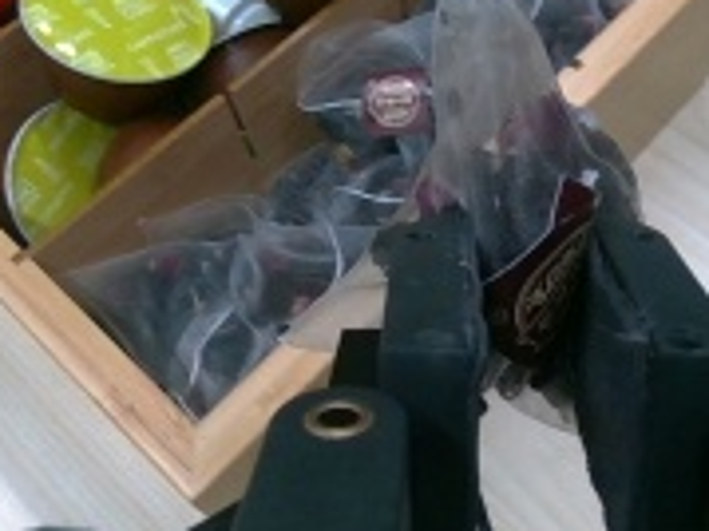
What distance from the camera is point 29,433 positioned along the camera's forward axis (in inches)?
11.24

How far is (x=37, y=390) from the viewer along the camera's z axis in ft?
0.957

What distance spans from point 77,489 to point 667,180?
0.718 ft

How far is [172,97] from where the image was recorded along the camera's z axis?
0.874ft

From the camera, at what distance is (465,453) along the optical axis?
77mm

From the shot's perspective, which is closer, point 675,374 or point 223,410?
point 675,374

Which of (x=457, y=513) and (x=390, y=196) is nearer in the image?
(x=457, y=513)

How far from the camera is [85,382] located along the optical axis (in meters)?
0.209

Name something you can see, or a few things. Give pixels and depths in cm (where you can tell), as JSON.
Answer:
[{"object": "dark tea sachet", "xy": [493, 128]}, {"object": "small printed tag", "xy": [552, 287], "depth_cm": 9.4}]

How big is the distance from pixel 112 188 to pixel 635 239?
171 millimetres

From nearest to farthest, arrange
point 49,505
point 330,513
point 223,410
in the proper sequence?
1. point 330,513
2. point 223,410
3. point 49,505

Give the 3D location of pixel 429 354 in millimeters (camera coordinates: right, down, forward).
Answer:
(7, 8, 75)

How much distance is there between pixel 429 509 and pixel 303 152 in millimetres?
213

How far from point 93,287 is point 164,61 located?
68mm

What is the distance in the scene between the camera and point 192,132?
0.795ft

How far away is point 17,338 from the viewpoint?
0.302 meters

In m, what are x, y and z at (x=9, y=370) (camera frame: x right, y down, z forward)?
(-0.111, 0.034, 0.297)

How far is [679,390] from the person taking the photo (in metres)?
0.073
